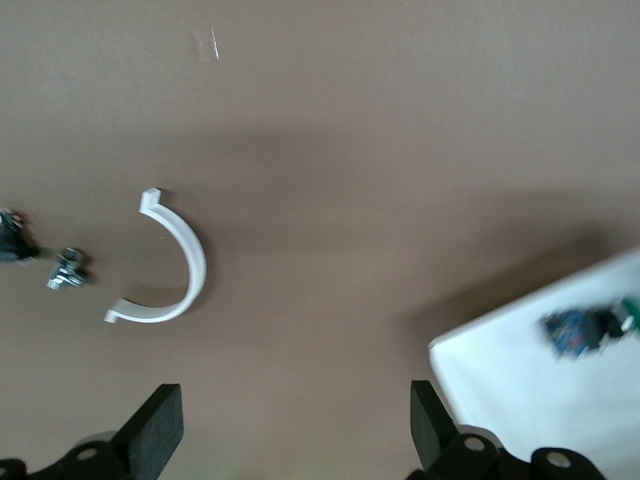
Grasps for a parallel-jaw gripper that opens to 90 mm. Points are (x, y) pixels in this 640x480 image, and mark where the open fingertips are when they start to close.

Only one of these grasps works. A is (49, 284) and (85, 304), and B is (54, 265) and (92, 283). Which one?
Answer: B

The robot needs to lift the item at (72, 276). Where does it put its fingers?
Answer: [[52, 264], [93, 285]]

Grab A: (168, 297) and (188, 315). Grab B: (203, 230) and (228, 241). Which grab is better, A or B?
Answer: A

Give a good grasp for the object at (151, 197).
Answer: [[185, 281], [209, 291]]

